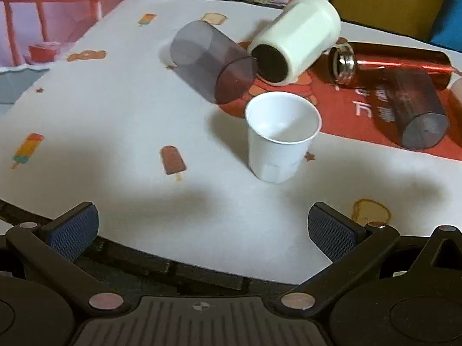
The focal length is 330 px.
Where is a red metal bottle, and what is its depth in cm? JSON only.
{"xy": [395, 61], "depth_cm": 38.1}
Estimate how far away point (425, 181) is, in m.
0.30
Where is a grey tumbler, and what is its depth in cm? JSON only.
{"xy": [212, 67], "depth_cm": 35.6}
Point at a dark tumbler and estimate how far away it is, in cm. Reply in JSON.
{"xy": [413, 109], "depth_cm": 31.3}
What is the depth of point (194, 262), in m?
0.25
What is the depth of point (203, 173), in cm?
31.6
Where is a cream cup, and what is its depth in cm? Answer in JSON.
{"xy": [295, 37], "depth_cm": 37.7}
